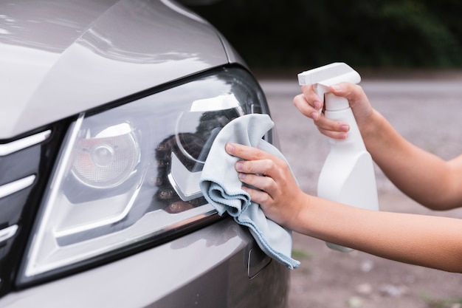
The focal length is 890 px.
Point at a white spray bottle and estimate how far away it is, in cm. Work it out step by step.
Location: (344, 153)
Edge pixels: (328, 64), (351, 249)
Size in pixels = √((351 - 328)² + (249 - 64)²) = 186 px
True size ≈ 29.1 cm
Depth = focal length · true size / size in pixels = 890 · 29.1 / 186 = 139.2 cm
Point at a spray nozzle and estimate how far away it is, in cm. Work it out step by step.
Location: (328, 80)
Edge pixels: (298, 79), (358, 83)
Size in pixels = √((358 - 298)² + (83 - 79)²) = 60 px
True size ≈ 9.2 cm
Depth = focal length · true size / size in pixels = 890 · 9.2 / 60 = 136.5 cm
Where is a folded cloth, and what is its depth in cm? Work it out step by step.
Location: (233, 192)
Edge pixels: (226, 125), (291, 269)
Size in pixels = √((291 - 226)² + (269 - 125)²) = 158 px
True size ≈ 21.5 cm
Depth = focal length · true size / size in pixels = 890 · 21.5 / 158 = 121.1 cm
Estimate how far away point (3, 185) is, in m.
1.115
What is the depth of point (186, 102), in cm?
124.2
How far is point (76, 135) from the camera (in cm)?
115.8
